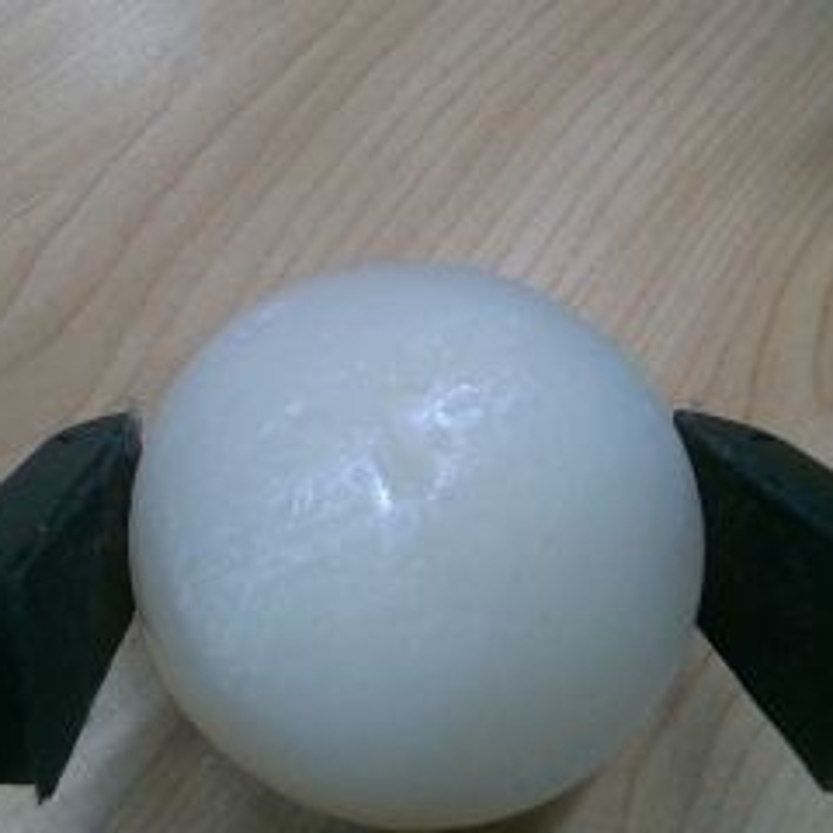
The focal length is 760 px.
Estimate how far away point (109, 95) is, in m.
0.15
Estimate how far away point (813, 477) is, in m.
0.08
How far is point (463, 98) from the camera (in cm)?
15.1
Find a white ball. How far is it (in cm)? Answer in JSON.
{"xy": [421, 532], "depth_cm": 6.7}
